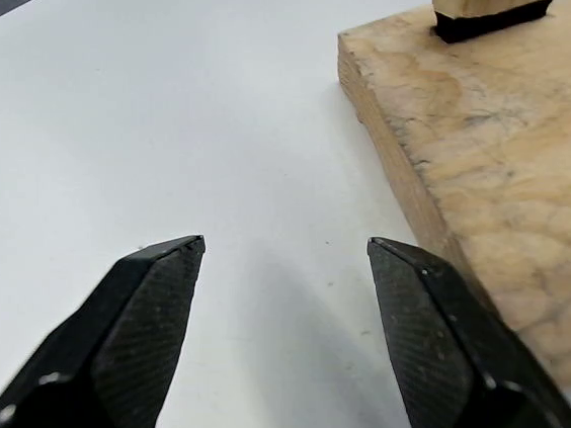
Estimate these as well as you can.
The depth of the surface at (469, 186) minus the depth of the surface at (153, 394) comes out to 0.021 metres.
